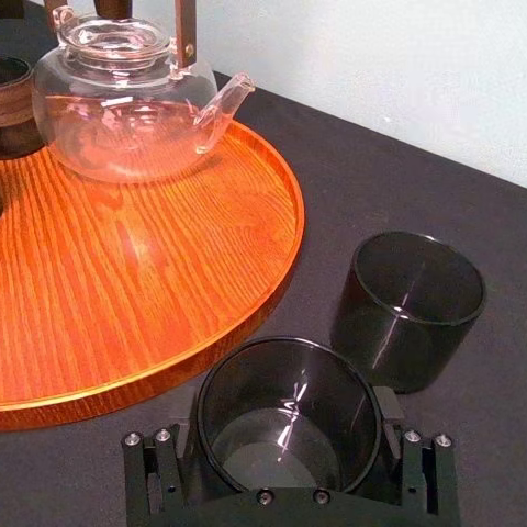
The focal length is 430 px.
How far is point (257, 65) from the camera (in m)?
0.507
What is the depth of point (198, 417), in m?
0.161
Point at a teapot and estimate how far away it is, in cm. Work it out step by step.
Pixel: (129, 109)
Edges: (43, 58), (209, 150)
Size in the image = sqrt((209 - 43)^2 + (150 - 58)^2) = 190 px
Physical size ≈ 13.7 cm
Depth = focal length * physical size / size in the image = 430 * 13.7 / 190 = 31.0 cm
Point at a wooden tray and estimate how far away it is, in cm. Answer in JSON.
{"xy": [104, 291], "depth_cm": 25.9}
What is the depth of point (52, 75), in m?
0.306
